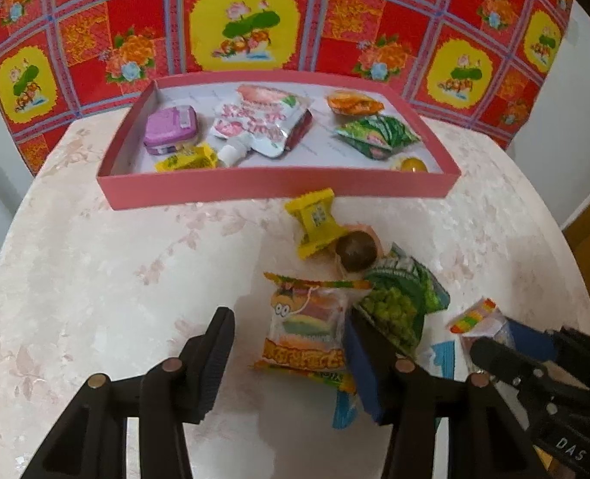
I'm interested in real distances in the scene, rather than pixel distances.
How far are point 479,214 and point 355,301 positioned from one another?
0.188 metres

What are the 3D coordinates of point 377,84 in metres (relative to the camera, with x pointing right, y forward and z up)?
(0.104, 0.276, 0.192)

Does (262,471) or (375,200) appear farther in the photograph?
(375,200)

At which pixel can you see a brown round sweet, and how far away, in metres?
(356,251), 0.150 metres

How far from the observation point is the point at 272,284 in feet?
0.478

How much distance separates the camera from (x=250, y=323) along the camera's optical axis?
0.431 ft

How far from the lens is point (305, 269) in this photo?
154mm

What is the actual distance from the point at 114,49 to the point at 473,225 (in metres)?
0.408

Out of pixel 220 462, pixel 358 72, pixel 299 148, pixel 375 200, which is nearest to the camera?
pixel 220 462

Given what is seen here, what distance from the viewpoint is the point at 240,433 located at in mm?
98

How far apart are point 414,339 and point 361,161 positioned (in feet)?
0.527

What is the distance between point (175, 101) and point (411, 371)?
0.317 m

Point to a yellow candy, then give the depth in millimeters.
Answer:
(315, 221), 152 millimeters

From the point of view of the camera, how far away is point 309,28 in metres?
0.217

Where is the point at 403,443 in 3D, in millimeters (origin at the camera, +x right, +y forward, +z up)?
(26, 44, -48)

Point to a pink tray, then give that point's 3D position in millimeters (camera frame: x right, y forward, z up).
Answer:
(278,186), at (-11, 171, 35)

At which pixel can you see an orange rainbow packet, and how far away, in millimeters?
[306, 331], 108 millimeters

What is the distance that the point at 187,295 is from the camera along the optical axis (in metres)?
0.134

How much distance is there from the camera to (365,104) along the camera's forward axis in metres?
0.206

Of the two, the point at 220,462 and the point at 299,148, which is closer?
the point at 220,462

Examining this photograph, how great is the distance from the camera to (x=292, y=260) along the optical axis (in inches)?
6.15

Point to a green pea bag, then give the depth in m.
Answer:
(399, 301), 0.119 m
